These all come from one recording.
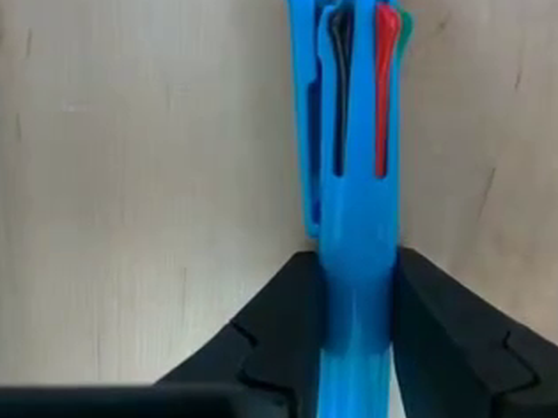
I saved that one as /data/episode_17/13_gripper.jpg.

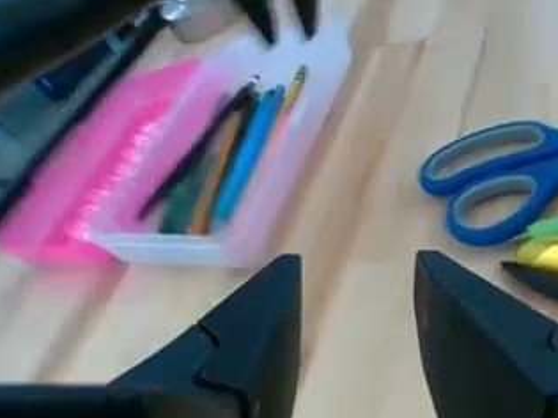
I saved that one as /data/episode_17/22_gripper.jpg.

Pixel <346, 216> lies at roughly 0.33 m from the camera.
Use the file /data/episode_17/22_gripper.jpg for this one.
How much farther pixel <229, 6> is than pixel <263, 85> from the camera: 0.14 m.
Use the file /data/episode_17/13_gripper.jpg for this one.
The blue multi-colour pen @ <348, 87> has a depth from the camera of 0.09 m.
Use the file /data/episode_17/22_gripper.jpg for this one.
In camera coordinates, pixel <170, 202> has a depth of 0.41 m.
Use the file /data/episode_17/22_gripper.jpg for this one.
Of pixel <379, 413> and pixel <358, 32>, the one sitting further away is pixel <358, 32>.
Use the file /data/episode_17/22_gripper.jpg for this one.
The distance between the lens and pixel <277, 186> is 0.35 m.
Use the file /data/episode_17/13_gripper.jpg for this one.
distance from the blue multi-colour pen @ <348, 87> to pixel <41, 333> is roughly 0.09 m
